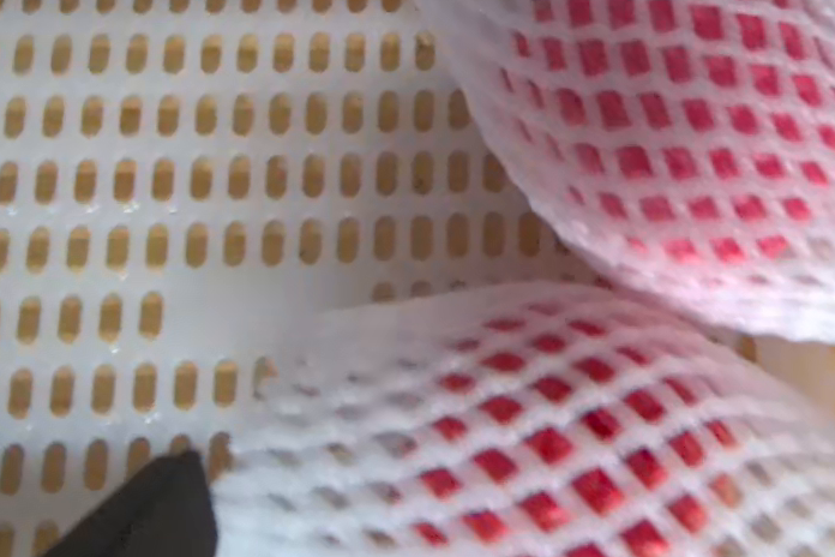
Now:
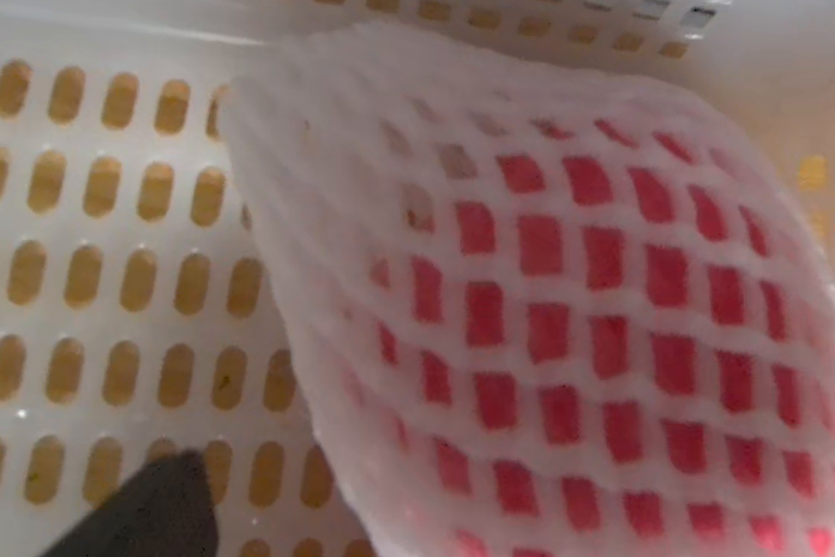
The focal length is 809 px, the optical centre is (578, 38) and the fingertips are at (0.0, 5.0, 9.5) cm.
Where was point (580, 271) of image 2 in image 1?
[647, 19]
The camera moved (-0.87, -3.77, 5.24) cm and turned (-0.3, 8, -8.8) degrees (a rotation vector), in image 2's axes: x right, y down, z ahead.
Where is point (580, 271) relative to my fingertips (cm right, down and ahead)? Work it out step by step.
Match in image 1: (647, 19)
Lens distortion: small
Corrected for the turn = (647, 19) rotated by (0.3, -8, 8.8) degrees = (537, 17)
Parallax in y = 17 - 271 = -254 px
Pixels from centre = 17 - 38 = -21 px
Depth = (focal length * move down - pixels from centre * move ahead) / parallax = (809 * (-3.77) - (-21) * 5.24) / (-254) = (-3049.93 - (-110.04)) / (-254) = -2939.89 / (-254) = 11.6 cm
Right of the camera ≈ 0.0 cm
Down from the camera ≈ 3.1 cm
From the fingertips = (right, down, depth) - fingertips = (0.0, 3.1, 11.6) - (0.0, 5.0, 9.5) = (0.0, -1.9, 2.1) cm
Between the fingers? no
